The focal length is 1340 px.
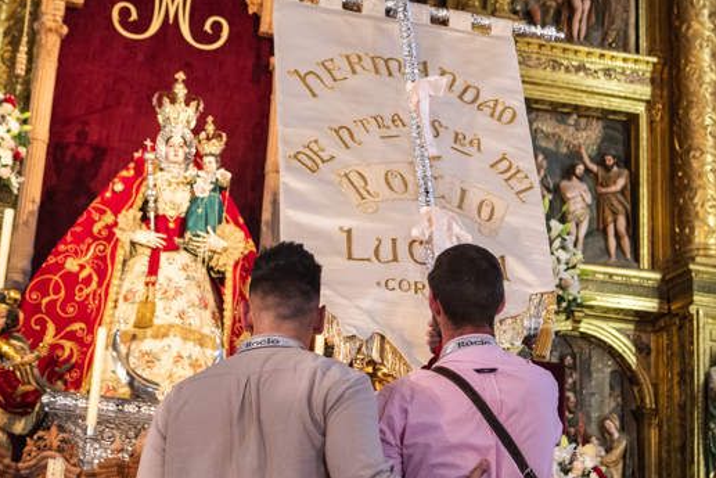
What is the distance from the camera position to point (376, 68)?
5697 millimetres

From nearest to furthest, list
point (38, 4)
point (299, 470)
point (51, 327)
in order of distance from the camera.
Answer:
point (299, 470), point (51, 327), point (38, 4)

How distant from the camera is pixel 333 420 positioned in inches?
116

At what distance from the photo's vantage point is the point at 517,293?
17.7ft

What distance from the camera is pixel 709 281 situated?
32.1ft

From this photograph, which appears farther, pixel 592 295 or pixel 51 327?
pixel 592 295

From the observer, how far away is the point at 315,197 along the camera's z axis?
5.18 meters

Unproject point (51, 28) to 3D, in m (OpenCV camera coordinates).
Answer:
(-2.03, -1.39, 8.86)

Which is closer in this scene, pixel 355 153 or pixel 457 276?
pixel 457 276

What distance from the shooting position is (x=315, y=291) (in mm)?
3158

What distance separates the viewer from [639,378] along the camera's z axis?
999cm

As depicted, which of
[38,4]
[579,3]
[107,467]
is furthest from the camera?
[579,3]

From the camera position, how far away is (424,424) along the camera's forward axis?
3190mm

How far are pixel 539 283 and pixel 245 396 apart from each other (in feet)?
8.60

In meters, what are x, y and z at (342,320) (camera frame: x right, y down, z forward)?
(-0.06, 0.30, 4.93)

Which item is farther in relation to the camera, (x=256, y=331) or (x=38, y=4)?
(x=38, y=4)

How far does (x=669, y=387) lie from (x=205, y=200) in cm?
405

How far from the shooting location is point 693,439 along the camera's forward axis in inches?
372

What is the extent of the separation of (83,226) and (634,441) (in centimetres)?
445

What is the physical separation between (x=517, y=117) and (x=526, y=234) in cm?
59

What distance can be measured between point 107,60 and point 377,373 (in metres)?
4.03

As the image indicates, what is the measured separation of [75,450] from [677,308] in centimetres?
576

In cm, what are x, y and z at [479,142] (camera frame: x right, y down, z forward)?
(52, -41, 566)
